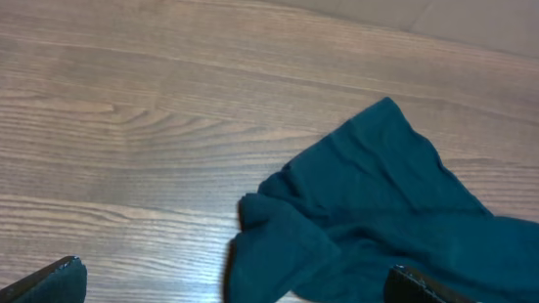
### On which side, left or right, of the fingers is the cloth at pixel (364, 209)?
Right for the cloth at pixel (364, 209).

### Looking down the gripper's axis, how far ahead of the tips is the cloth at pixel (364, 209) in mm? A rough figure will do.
Around 245 mm to go.

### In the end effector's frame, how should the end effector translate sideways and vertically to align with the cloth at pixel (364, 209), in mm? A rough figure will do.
Move 152 mm to the right and 145 mm down.

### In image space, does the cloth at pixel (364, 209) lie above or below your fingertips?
In the image, the cloth at pixel (364, 209) is above the fingertips.

